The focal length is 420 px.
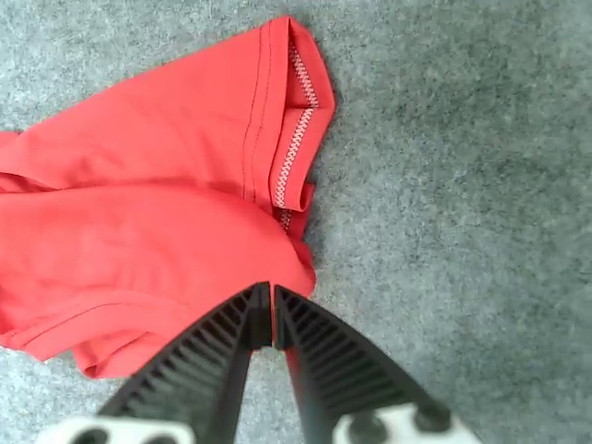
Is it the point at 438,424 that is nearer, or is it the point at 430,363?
the point at 438,424

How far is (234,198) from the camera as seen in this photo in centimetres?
22.2

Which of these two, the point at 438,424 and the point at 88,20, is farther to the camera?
the point at 88,20

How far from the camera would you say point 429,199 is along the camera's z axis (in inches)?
9.33

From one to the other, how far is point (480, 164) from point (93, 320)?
0.236m

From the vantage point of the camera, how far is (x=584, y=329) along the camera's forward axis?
0.240 meters

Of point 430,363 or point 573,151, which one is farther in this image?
point 430,363

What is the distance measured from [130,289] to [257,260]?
7.7cm

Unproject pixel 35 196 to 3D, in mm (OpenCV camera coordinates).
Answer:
(-138, -14, 224)

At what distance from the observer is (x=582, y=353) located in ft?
0.793

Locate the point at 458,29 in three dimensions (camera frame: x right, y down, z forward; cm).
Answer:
(8.7, -10.3, 22.2)

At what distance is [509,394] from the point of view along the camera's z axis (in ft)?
0.818

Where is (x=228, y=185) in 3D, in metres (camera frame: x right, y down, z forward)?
(-0.036, -0.021, 0.231)

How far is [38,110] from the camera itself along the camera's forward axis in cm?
25.0

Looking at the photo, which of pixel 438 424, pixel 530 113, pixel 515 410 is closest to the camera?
pixel 438 424

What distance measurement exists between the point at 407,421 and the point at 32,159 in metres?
0.233

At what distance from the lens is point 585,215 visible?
230 mm

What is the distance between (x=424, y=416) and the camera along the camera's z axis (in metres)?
0.076

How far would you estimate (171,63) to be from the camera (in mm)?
227

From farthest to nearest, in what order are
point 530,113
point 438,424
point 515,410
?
1. point 515,410
2. point 530,113
3. point 438,424

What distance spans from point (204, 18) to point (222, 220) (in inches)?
4.53

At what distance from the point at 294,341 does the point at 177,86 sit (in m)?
0.172

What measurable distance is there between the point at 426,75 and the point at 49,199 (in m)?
0.213
